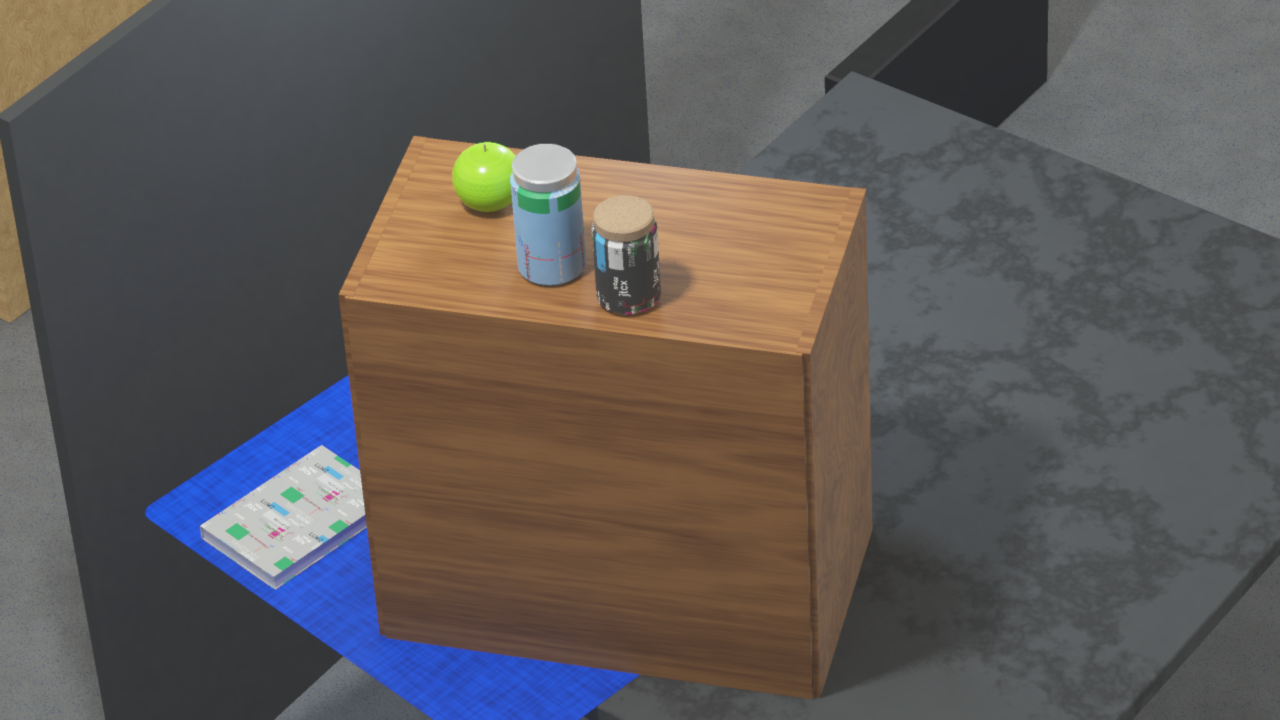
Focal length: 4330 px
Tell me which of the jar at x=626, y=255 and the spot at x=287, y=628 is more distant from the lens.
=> Given the jar at x=626, y=255 and the spot at x=287, y=628, the farther one from the lens is the spot at x=287, y=628.
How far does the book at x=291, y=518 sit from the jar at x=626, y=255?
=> The jar at x=626, y=255 and the book at x=291, y=518 are 0.74 metres apart.
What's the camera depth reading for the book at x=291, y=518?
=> Seen from the camera, the book at x=291, y=518 lies at a depth of 5.02 metres.
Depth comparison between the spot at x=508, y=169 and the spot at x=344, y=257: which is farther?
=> Of the pair the spot at x=508, y=169 and the spot at x=344, y=257, the one farther out is the spot at x=344, y=257.
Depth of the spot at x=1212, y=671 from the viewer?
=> The spot at x=1212, y=671 has a depth from the camera of 5.74 metres.
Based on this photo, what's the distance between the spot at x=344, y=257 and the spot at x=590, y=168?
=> The spot at x=344, y=257 and the spot at x=590, y=168 are 0.85 metres apart.
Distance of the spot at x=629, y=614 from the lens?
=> The spot at x=629, y=614 appears at a camera distance of 4.77 metres.
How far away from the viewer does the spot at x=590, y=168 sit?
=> From the viewpoint of this photo, the spot at x=590, y=168 is 4.72 metres away.
